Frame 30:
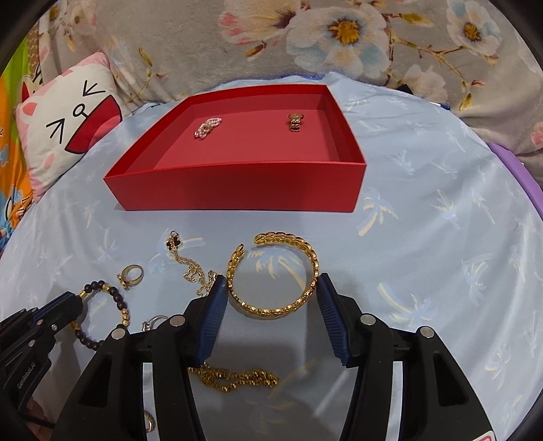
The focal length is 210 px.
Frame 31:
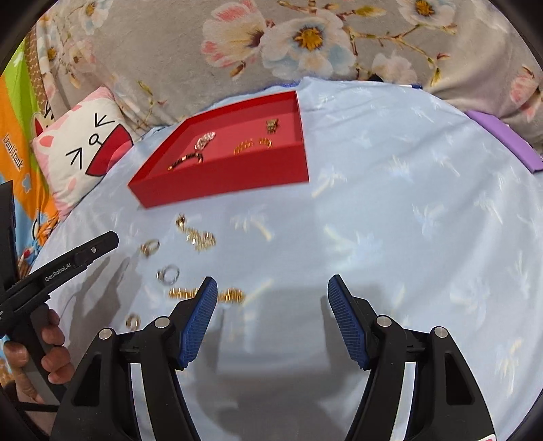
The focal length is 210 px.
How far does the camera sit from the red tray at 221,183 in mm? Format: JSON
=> {"answer_mm": 230}
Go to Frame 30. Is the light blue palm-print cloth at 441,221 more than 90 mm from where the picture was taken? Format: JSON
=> {"answer": true}
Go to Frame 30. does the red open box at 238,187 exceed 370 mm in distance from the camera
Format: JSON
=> {"answer": false}
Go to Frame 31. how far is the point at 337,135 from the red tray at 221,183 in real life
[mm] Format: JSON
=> {"answer_mm": 183}
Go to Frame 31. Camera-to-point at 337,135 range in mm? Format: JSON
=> {"answer_mm": 278}
